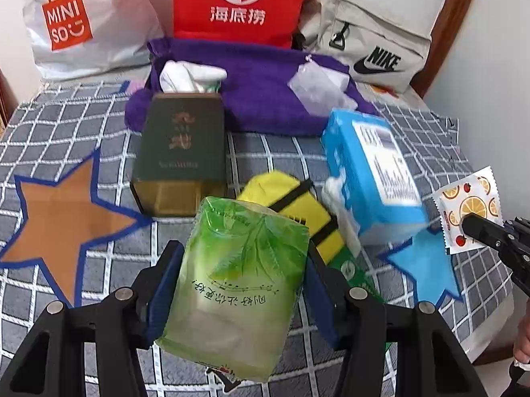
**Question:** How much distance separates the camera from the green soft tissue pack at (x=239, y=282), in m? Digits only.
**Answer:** 0.095

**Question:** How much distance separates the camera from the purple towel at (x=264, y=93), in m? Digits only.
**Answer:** 0.363

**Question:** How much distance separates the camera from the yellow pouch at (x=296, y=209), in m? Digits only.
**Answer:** 0.230

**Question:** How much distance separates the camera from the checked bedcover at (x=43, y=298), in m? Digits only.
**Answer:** 0.156

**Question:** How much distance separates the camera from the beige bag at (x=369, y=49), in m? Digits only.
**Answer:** 0.397

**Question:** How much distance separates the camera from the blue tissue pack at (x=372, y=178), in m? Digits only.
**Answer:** 0.220

